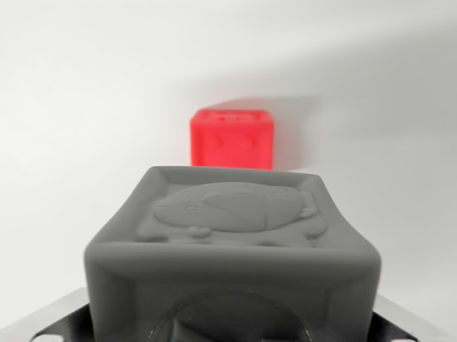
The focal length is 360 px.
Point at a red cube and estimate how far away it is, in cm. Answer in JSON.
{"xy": [233, 138], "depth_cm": 23.0}
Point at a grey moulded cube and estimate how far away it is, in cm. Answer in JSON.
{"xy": [175, 281], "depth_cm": 7.3}
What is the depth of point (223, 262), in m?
0.072
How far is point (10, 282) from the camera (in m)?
0.319
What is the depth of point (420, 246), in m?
0.307
